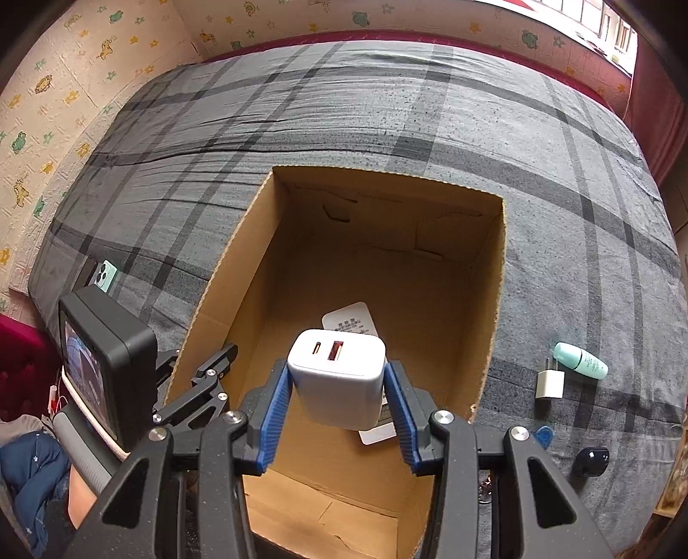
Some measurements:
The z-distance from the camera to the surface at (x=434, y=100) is 39 cm.
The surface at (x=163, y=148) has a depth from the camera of 52 cm.
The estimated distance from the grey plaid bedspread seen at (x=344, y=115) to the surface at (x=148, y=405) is 51 cm.
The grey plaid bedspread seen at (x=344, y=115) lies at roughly 41 cm from the camera.
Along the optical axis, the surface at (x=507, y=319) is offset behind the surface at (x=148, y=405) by 14 cm.
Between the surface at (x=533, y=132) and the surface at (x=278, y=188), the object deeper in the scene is the surface at (x=533, y=132).
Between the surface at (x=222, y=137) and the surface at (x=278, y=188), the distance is 38 cm.
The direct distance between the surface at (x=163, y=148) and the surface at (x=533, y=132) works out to 88 cm.
